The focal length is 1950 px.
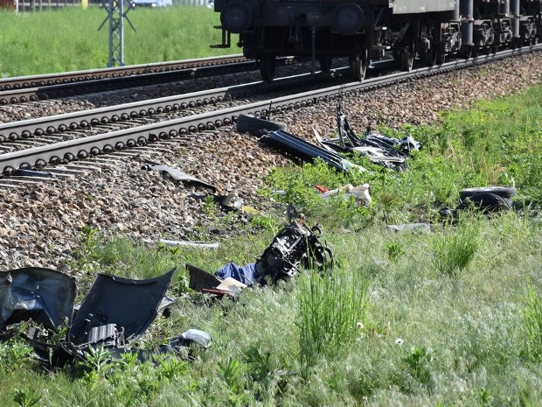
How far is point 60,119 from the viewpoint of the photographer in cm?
2527

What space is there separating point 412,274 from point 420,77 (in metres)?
26.5

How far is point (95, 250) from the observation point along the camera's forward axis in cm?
1548

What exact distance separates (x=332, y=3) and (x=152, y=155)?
1329 centimetres

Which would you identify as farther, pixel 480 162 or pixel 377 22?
pixel 377 22

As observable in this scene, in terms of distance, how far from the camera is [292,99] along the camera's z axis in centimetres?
3014

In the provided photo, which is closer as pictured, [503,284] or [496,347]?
[496,347]

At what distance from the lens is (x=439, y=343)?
1027cm

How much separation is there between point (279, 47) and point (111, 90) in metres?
4.14

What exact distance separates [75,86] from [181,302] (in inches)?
773

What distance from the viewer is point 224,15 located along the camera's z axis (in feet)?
116

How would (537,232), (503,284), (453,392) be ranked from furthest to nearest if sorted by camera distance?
(537,232), (503,284), (453,392)

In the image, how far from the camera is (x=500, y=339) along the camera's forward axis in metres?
9.97

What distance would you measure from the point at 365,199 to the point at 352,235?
9.02 feet

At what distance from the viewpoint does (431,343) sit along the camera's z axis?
10.3m

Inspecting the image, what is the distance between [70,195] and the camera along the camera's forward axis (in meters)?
17.9

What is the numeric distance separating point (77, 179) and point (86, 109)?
9628 mm

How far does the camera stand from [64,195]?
1774cm

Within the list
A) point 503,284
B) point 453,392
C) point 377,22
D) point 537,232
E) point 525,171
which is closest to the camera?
point 453,392

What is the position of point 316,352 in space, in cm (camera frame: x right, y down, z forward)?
(24, 78, 1031)

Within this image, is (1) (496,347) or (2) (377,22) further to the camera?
(2) (377,22)

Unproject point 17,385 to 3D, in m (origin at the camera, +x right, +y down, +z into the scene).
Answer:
(-1.36, 0.97, 10.45)

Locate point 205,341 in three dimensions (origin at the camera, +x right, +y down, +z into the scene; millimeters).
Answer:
(-372, 788, 11132)
